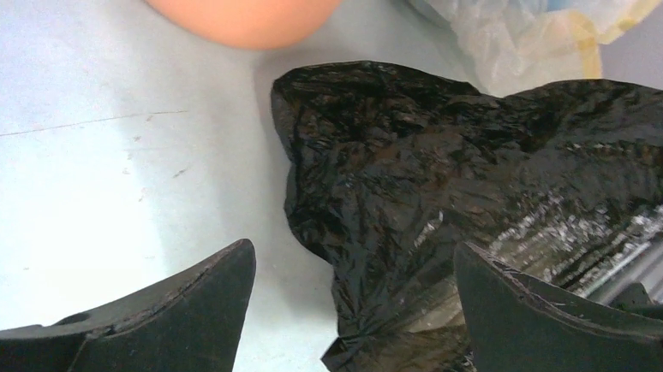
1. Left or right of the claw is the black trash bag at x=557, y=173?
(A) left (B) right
(B) right
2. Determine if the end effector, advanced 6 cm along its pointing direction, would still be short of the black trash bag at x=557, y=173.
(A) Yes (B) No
(A) Yes
